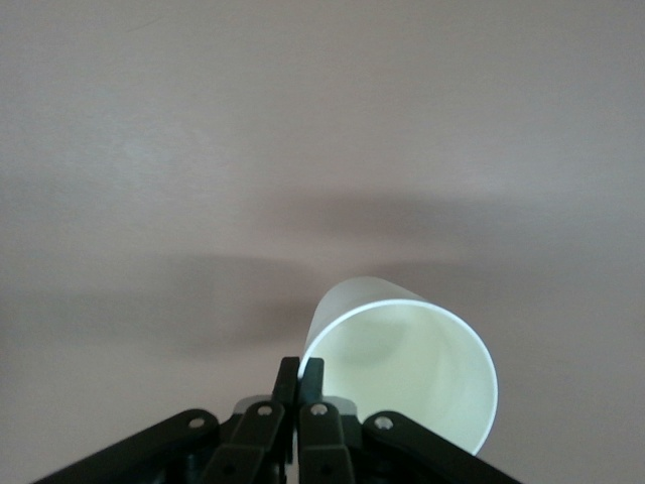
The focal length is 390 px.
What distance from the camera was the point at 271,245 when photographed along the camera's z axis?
0.280 meters

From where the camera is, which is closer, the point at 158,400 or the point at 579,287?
the point at 158,400

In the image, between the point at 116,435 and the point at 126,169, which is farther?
the point at 116,435

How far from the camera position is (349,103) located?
0.271 meters

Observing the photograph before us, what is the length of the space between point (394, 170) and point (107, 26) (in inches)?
8.28

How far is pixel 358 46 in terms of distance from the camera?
0.873 feet

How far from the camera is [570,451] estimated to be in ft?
1.107

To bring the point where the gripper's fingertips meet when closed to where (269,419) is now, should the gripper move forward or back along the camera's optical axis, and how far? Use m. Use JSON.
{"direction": "back", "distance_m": 0.051}

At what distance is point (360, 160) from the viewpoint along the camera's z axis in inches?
10.96

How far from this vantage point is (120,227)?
267mm

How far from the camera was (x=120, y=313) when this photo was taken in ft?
0.904

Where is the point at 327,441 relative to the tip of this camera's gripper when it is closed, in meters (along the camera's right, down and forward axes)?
(0.011, -0.012, -0.065)

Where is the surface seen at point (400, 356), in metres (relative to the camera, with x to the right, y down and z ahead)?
(0.042, 0.061, 0.217)

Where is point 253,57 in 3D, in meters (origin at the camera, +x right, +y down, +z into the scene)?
(-0.048, -0.126, 0.260)

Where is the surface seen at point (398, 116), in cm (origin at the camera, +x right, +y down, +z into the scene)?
(5.2, -9.2, 27.6)

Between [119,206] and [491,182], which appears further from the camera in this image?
[491,182]

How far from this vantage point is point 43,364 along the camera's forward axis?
0.275 meters

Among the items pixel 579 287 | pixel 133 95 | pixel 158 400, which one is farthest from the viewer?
pixel 579 287

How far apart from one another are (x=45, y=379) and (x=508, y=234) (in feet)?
1.172

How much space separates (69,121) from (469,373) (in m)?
0.279

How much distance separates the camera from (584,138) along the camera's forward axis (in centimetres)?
29.5

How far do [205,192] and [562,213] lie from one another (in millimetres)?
270

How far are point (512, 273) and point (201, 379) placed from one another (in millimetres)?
252

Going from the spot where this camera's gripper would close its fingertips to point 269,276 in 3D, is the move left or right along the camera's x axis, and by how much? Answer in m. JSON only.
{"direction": "left", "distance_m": 0.030}

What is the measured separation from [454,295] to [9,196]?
32.0cm

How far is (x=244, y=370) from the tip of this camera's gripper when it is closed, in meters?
0.141

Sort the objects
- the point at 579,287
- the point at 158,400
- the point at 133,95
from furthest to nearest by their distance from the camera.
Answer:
the point at 579,287
the point at 158,400
the point at 133,95
